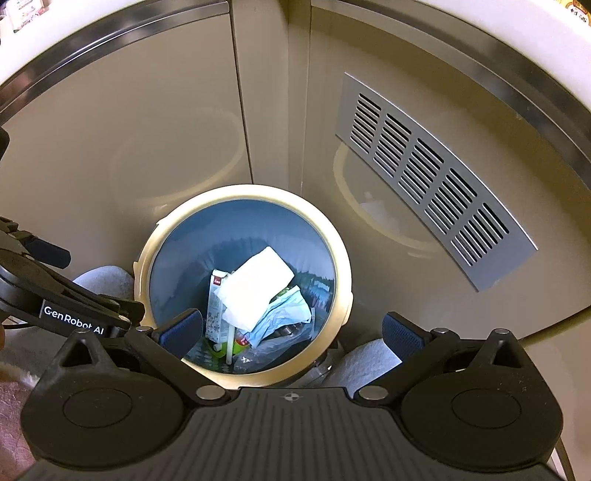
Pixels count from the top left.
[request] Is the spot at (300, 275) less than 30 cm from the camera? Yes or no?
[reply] No.
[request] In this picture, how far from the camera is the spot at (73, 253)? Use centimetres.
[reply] Depth: 32.3 cm.
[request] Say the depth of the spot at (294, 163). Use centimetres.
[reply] The spot at (294, 163) sits about 43.9 cm away.
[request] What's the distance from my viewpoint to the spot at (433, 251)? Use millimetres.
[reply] The depth is 250 mm.
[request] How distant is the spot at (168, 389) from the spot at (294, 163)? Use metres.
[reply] Approximately 0.422 m.
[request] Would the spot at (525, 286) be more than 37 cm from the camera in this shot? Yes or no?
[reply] No.
